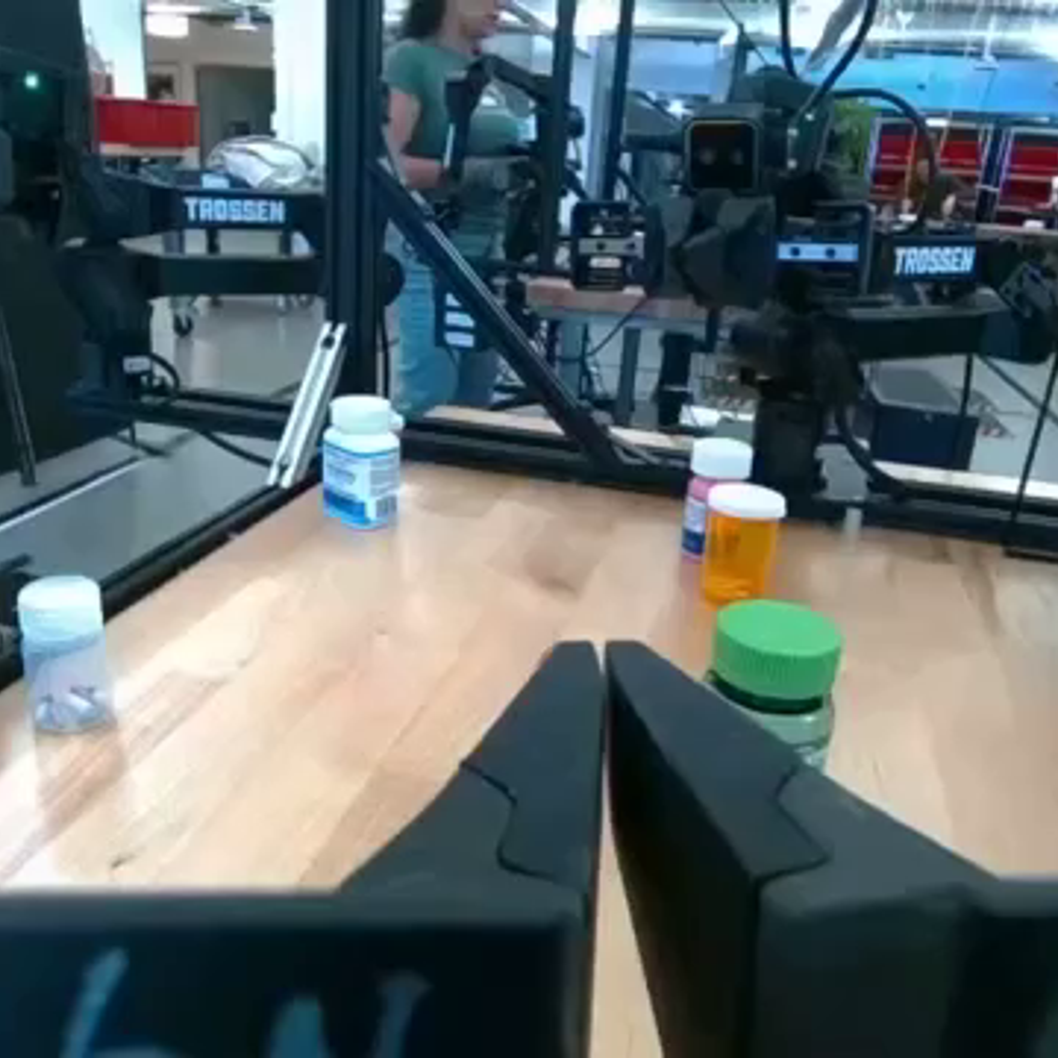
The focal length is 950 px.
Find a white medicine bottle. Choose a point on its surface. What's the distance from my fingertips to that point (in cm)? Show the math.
Where the fingertips would meet: at (617, 682), depth: about 10.9 cm
White medicine bottle: at (362, 436), depth: about 64.3 cm
Forward = object depth - fingertip depth = 64.3 - 10.9 = 53.4 cm
Right of the fingertips: about -12.1 cm
Down from the fingertips: about -7.6 cm
Distance = sqrt(forward^2 + right^2 + down^2) = sqrt(53.4^2 + (-12.1)^2 + (-7.6)^2) = 55.3 cm
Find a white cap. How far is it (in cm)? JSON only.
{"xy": [721, 456], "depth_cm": 61.7}
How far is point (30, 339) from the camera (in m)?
2.968
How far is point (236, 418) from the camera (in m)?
0.863
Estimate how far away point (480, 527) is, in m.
0.675
